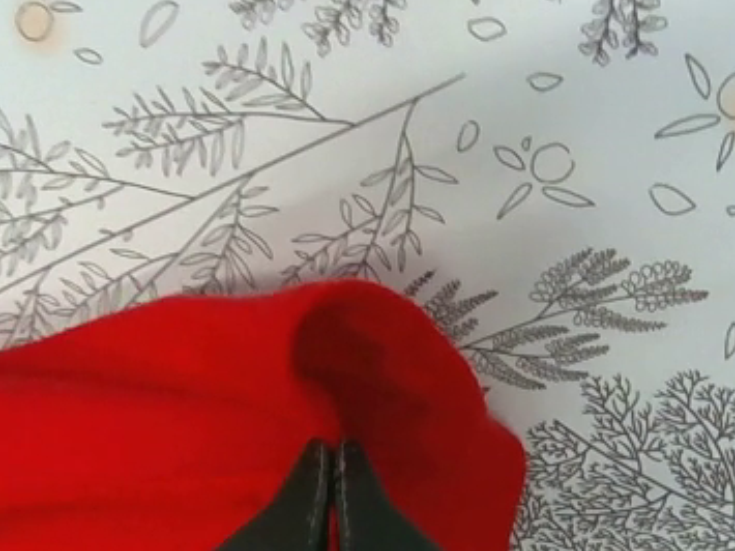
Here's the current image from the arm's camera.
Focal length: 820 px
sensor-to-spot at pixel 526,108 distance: 16.6 cm
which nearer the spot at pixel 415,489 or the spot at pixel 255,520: the spot at pixel 255,520
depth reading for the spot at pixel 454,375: 17.8 cm
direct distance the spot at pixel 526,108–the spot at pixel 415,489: 8.7 cm
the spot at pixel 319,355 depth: 18.6 cm
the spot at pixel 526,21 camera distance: 16.2 cm
